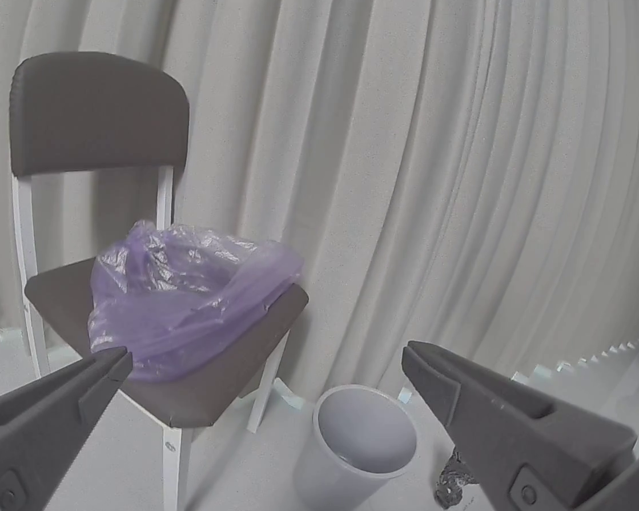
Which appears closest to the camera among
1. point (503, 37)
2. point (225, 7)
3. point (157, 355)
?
point (157, 355)

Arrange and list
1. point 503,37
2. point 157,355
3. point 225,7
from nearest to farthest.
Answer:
point 157,355
point 225,7
point 503,37

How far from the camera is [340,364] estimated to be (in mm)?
913

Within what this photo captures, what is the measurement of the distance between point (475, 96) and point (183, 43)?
69.7 cm

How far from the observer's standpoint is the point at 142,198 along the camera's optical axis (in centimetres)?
61.4

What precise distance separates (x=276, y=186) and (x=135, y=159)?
0.968 feet

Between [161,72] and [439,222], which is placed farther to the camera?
[439,222]

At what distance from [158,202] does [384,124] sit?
0.558m

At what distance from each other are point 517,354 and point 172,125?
4.328 feet

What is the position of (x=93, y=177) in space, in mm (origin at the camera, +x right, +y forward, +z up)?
(-474, 492, 153)

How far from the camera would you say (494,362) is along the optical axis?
3.440 feet

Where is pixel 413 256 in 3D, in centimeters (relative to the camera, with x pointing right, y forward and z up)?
(23.4, 74.1, -0.5)

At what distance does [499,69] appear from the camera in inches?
23.67

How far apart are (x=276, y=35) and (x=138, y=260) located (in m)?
0.567

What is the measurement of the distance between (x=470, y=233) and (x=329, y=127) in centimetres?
48.3

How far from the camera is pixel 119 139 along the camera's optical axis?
0.416m

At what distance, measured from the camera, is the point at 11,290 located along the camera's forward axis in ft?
1.824

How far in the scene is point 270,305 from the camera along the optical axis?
0.469 metres

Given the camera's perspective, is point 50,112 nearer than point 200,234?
Yes

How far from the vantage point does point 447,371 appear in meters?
0.081

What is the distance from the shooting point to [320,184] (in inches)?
25.98

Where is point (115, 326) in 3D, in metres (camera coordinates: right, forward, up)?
(-0.206, 0.260, -0.082)

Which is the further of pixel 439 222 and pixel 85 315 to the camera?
pixel 439 222
